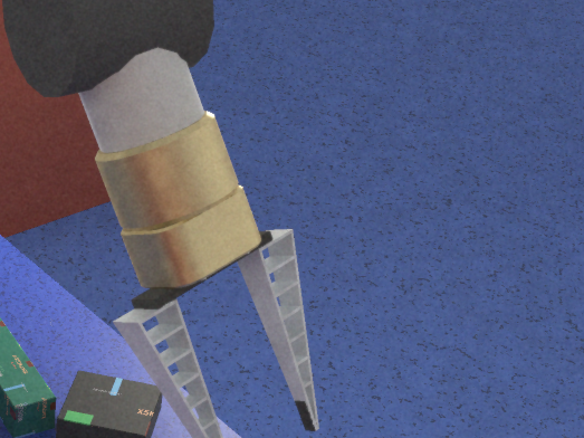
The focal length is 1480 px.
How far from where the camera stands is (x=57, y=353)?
149.4cm

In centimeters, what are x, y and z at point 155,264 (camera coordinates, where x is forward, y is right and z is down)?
(80.0, -7.4, 2.5)

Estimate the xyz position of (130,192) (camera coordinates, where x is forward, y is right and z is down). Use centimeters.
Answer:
(78.8, -8.6, -1.4)

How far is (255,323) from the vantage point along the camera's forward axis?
297.9 centimetres

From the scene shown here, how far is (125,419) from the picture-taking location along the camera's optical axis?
1.379m

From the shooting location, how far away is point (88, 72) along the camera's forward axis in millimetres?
757

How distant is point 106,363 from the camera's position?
58.67 inches

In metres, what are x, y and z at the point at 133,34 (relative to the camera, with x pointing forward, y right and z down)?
(0.761, -0.082, -0.095)

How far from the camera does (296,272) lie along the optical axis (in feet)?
2.828

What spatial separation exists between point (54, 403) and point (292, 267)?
58.0 centimetres

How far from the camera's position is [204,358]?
286.2cm

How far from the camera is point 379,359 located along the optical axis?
293.3 centimetres

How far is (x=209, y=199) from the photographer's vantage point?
2.593 feet
